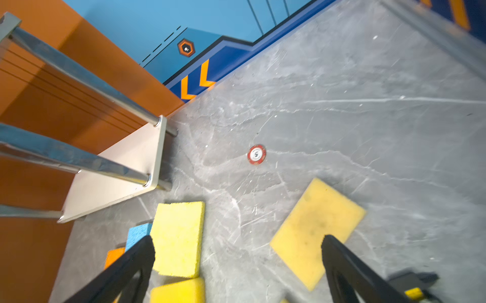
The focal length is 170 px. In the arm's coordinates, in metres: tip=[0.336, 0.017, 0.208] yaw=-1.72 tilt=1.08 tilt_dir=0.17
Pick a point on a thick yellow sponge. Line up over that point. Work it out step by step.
Thick yellow sponge: pixel (324, 213)
Spot straight below the gripper: (302, 247)
Gap right in the picture ~ 0.036 m
Gap up in the picture ~ 0.036 m
Picture right, in the arm's axes = (cos(yaw), sin(yaw)) = (cos(-1.72), sin(-1.72)) = (-0.149, -0.989)
Picture up, in the arm's axes = (-sin(yaw), cos(yaw)) = (0.989, -0.149)
Move = gap right * picture right + gap up * picture up = 0.036 * (-0.149, -0.989) + 0.036 * (0.989, -0.149) = (0.030, -0.041) m
Goal = tip + move = (0.336, 0.017) + (0.030, -0.041) = (0.366, -0.024) m
Length of the move = sqrt(0.030**2 + (-0.041)**2) = 0.051 m
Lined up before the move (within 0.02 m)? 0.051 >= 0.02, so no
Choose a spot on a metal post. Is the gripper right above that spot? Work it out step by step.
Metal post: pixel (86, 159)
Spot straight below the gripper: (302, 247)
Gap right in the picture ~ -0.313 m
Gap up in the picture ~ 0.131 m
Picture right, in the arm's axes = (cos(yaw), sin(yaw)) = (cos(-1.72), sin(-1.72)) = (-0.149, -0.989)
Picture up, in the arm's axes = (-sin(yaw), cos(yaw)) = (0.989, -0.149)
Move = gap right * picture right + gap up * picture up = -0.313 * (-0.149, -0.989) + 0.131 * (0.989, -0.149) = (0.176, 0.290) m
Goal = tip + move = (0.336, 0.017) + (0.176, 0.290) = (0.512, 0.307) m
Length of the move = sqrt(0.176**2 + 0.290**2) = 0.339 m
Lined up (within 0.02 m)? 0.339 >= 0.02, so no
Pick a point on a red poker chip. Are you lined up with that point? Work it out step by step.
Red poker chip: pixel (257, 153)
Spot straight below the gripper: (302, 247)
Gap right in the picture ~ -0.061 m
Gap up in the picture ~ 0.156 m
Picture right, in the arm's axes = (cos(yaw), sin(yaw)) = (cos(-1.72), sin(-1.72)) = (-0.149, -0.989)
Picture up, in the arm's axes = (-sin(yaw), cos(yaw)) = (0.989, -0.149)
Move = gap right * picture right + gap up * picture up = -0.061 * (-0.149, -0.989) + 0.156 * (0.989, -0.149) = (0.163, 0.037) m
Goal = tip + move = (0.336, 0.017) + (0.163, 0.037) = (0.499, 0.054) m
Length of the move = sqrt(0.163**2 + 0.037**2) = 0.167 m
Lined up (within 0.02 m)? 0.167 >= 0.02, so no
